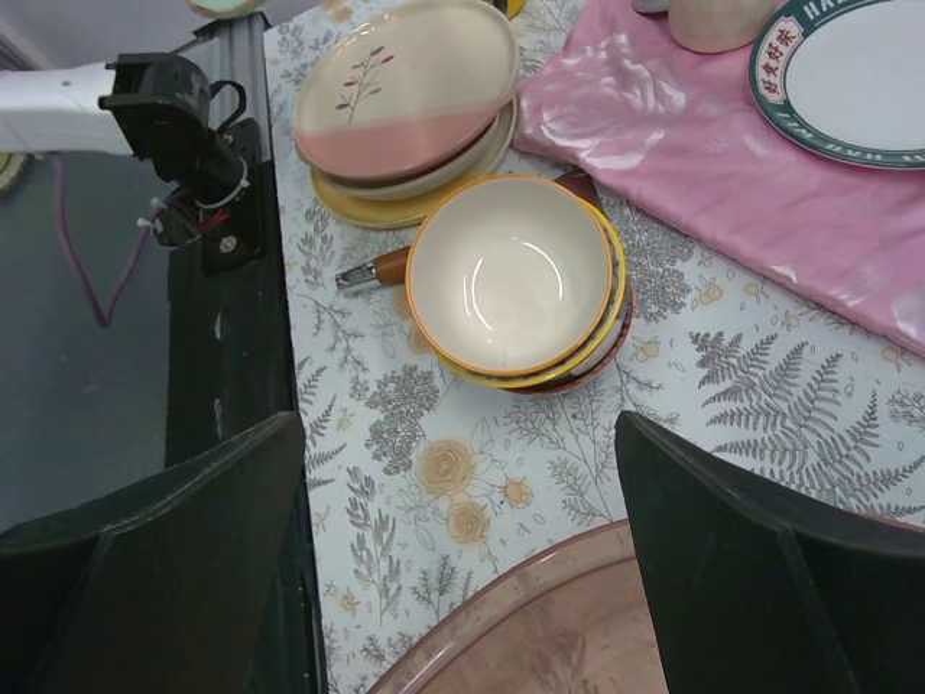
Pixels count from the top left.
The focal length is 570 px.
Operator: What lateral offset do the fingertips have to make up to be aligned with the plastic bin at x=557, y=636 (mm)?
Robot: 57 millimeters to the right
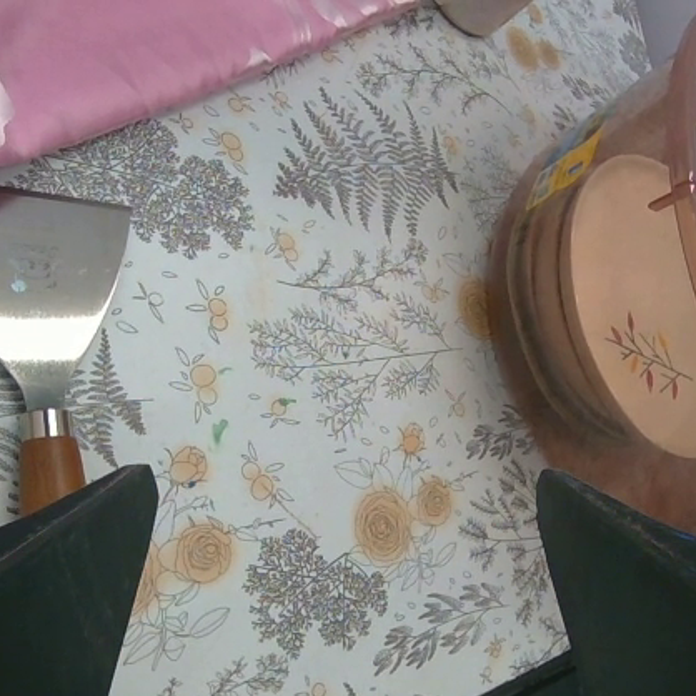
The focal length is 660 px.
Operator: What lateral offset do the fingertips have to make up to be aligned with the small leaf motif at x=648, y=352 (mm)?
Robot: 193 millimeters to the right
